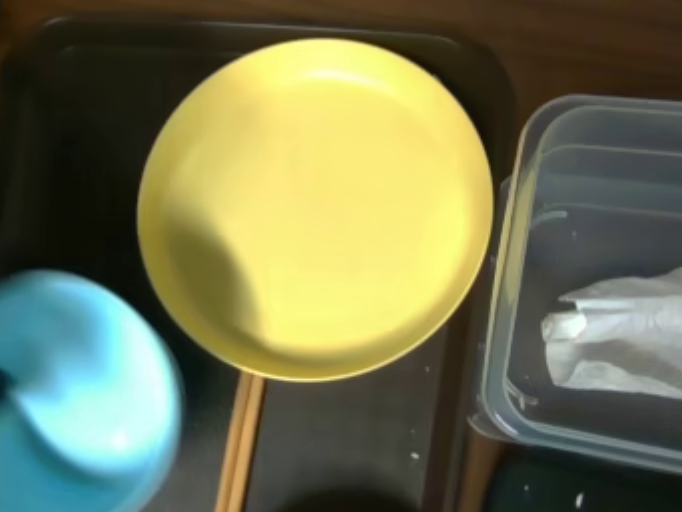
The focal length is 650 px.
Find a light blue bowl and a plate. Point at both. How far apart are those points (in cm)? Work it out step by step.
Light blue bowl: pixel (58, 465), depth ≈ 35.0 cm
Plate: pixel (316, 198), depth ≈ 36.0 cm
Difference across the image ≈ 20.3 cm
Depth difference = 36.0 - 35.0 = 1.0 cm
Straight-line distance = sqrt(difference across the image^2 + depth difference^2) = sqrt(20.3^2 + 1.0^2) = 20.3 cm
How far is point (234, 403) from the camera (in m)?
0.358
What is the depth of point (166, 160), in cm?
36.7
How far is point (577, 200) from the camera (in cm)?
32.5
